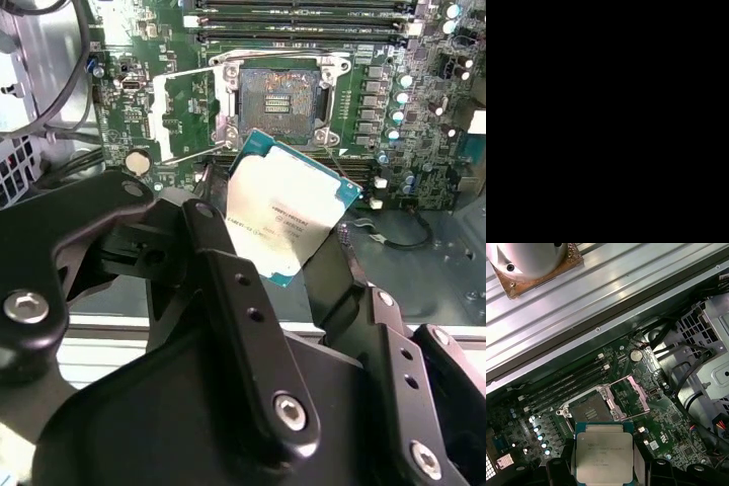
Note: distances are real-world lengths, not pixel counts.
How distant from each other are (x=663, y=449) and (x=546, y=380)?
0.227 m

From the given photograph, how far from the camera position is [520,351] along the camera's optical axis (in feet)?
1.166

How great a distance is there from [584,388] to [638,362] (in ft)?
0.331

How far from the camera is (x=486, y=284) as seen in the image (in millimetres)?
365

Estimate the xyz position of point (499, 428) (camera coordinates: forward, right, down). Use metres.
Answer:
(0.319, -0.180, 0.108)

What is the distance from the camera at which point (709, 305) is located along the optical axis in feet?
0.914

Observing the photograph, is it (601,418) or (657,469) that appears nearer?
(657,469)

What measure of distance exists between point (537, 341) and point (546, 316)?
0.171ft

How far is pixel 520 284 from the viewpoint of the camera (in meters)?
0.359

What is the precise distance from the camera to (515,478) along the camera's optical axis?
0.294 feet

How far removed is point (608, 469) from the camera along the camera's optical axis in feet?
0.469

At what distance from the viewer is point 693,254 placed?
1.275ft

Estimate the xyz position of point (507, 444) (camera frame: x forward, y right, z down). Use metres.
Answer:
(0.320, -0.166, 0.134)

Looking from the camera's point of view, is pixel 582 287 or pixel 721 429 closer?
pixel 721 429

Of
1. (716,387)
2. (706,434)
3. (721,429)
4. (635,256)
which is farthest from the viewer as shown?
(635,256)

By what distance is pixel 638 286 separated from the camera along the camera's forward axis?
380 millimetres

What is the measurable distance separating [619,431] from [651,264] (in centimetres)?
34.4

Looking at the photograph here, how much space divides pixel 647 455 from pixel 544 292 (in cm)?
34.5

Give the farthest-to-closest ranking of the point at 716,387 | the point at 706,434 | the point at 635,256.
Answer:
the point at 635,256
the point at 706,434
the point at 716,387

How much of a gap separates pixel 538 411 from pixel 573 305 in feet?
0.662

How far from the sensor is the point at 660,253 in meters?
0.390

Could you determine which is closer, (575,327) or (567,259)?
(575,327)

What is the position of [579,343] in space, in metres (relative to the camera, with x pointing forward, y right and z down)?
(0.195, -0.028, -0.020)
